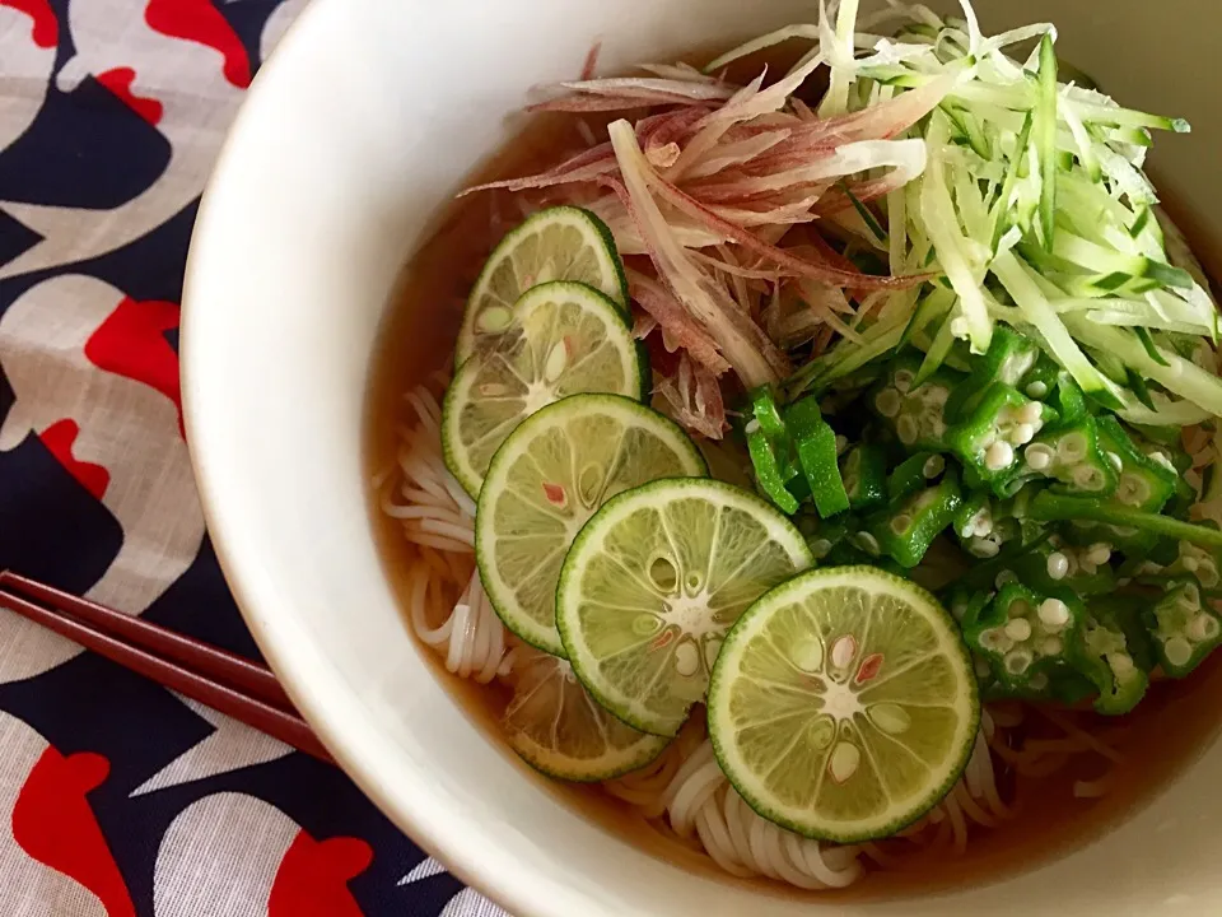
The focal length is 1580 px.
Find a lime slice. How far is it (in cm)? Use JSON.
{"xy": [844, 704], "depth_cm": 24.3}
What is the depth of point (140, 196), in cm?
32.1
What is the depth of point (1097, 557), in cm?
25.0
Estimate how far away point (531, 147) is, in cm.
29.8
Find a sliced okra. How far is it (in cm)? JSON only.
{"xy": [1025, 636], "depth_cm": 24.6}
